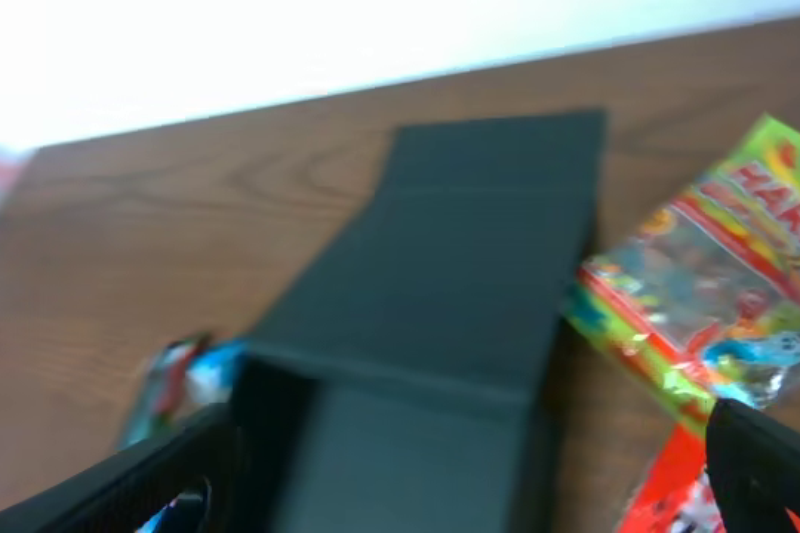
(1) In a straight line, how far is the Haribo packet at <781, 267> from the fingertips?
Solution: approx. 25.0 centimetres
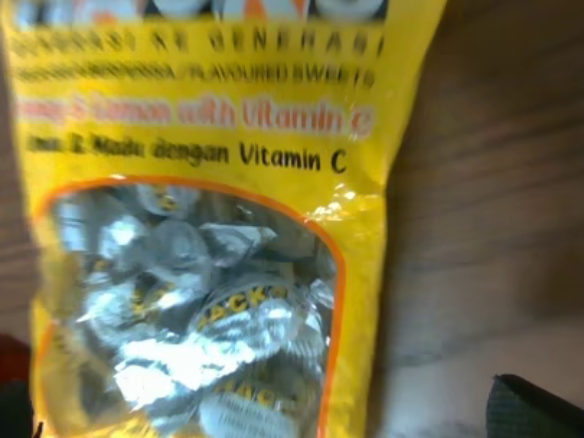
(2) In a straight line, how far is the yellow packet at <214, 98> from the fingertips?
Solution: approx. 6.6 centimetres
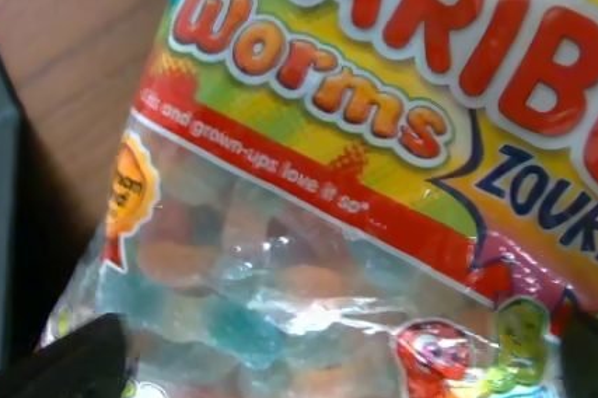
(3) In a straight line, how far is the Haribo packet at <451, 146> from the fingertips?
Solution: approx. 4.8 centimetres
